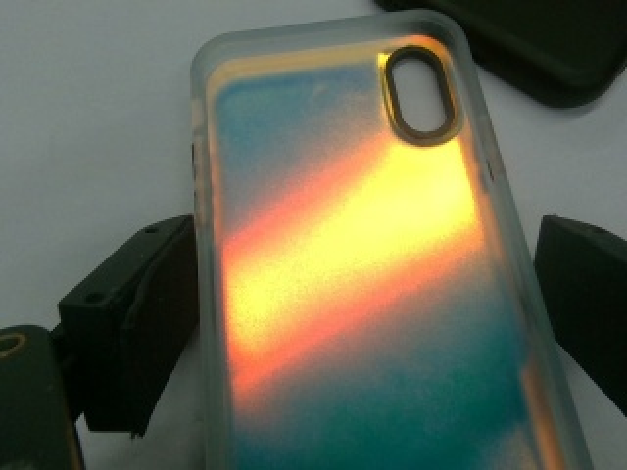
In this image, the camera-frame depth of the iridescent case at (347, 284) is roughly 85 millimeters.
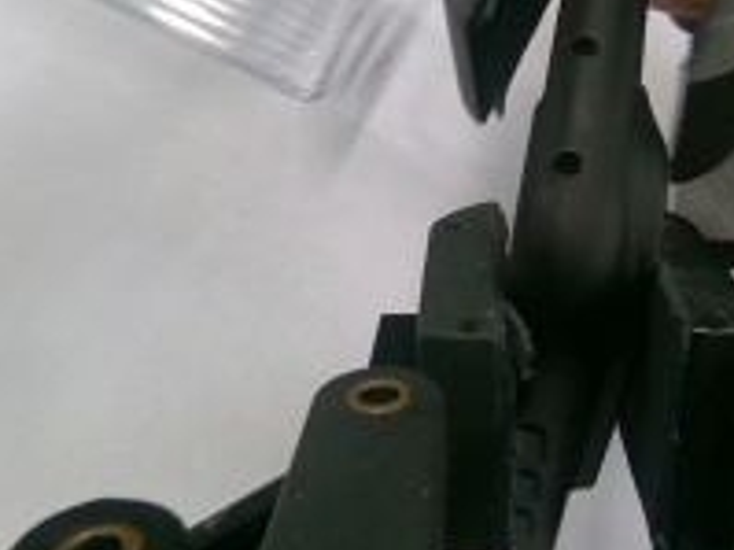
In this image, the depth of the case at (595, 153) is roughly 92 millimeters.
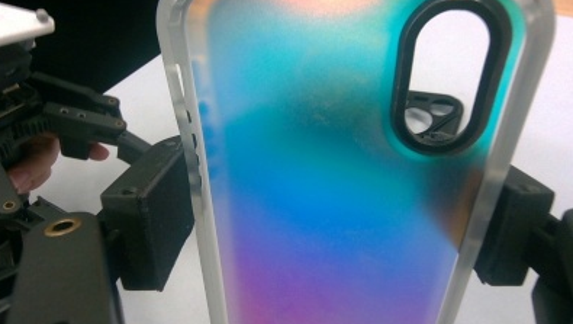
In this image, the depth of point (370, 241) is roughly 87 millimeters.
